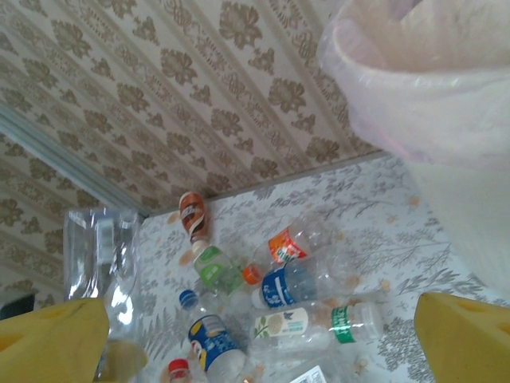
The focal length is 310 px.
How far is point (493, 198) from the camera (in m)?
0.179
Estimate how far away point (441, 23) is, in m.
0.299
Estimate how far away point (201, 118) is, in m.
0.616
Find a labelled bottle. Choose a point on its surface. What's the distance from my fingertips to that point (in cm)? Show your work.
Where the fingertips would meet: at (261, 309), depth ≈ 9.3 cm
Labelled bottle: at (221, 361), depth ≈ 40.2 cm
Forward = object depth − fingertip depth = 40.2 − 9.3 = 30.9 cm
Right of the fingertips ≈ -4.7 cm
Down from the fingertips ≈ 18.5 cm
Total distance = √(forward² + right² + down²) = √(30.9² + (-4.7)² + 18.5²) = 36.3 cm
